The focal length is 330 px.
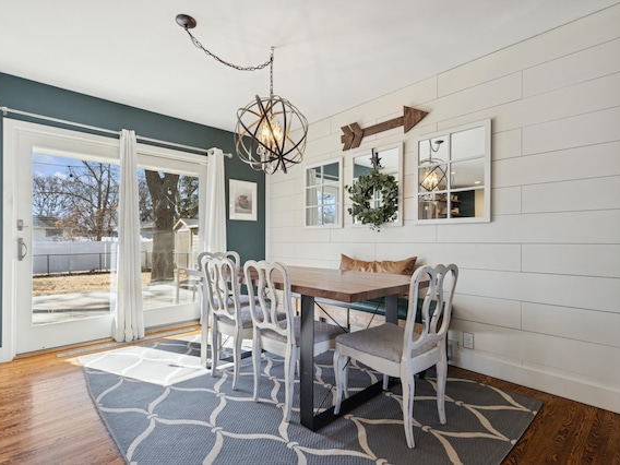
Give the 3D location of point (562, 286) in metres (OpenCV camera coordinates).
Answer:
(1.74, 0.37, 2.23)

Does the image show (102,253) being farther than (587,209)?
Yes

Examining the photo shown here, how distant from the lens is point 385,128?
336 centimetres

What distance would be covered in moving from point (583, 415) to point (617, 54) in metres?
2.26

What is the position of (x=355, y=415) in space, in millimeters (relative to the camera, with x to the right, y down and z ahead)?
(275, 1105, 1992)

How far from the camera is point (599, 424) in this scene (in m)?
1.88

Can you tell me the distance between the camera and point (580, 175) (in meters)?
2.16

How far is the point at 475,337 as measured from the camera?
2.66 meters

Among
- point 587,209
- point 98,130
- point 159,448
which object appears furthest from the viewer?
point 98,130

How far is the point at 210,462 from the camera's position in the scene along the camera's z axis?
158cm

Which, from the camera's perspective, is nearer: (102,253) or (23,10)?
(23,10)

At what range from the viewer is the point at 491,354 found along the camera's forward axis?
257cm

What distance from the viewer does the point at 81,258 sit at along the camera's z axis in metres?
3.42

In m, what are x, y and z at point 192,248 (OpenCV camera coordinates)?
(-1.49, 0.20, 4.23)

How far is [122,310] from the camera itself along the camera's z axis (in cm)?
346

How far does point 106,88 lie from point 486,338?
412 centimetres

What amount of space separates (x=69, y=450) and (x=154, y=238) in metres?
2.50

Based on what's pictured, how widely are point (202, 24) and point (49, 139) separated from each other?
6.70ft

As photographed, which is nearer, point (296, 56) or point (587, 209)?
point (587, 209)

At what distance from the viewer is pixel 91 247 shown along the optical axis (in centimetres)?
348

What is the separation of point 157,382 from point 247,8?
2670 millimetres

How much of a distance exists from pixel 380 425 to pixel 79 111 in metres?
3.86

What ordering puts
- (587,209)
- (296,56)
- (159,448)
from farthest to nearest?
(296,56), (587,209), (159,448)
